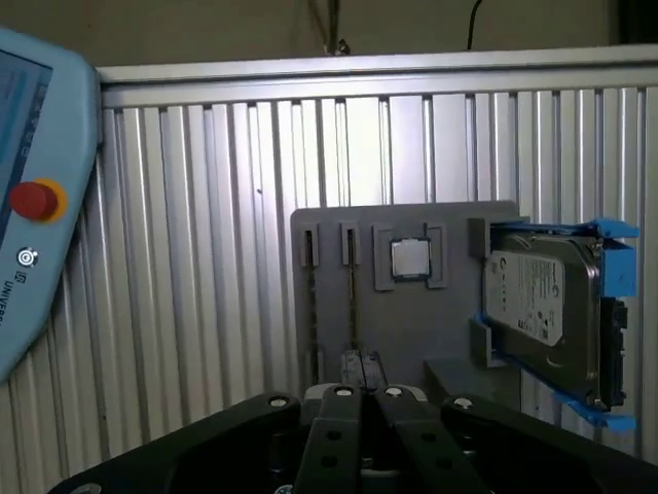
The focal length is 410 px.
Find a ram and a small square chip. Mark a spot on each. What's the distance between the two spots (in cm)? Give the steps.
Ram: pixel (353, 297), depth ≈ 36.6 cm
Small square chip: pixel (409, 258), depth ≈ 35.6 cm
Offset in the image plane ≈ 6.0 cm
Depth offset = 36.6 - 35.6 = 1.0 cm
Total distance = √(offset in the image plane² + depth offset²) = √(6.0² + 1.0²) = 6.1 cm
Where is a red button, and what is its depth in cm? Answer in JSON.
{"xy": [25, 206], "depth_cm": 31.5}
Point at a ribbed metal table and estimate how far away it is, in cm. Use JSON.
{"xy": [184, 256], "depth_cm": 37.1}
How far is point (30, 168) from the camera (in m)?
0.330
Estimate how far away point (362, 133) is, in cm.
36.6
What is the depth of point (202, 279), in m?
0.373
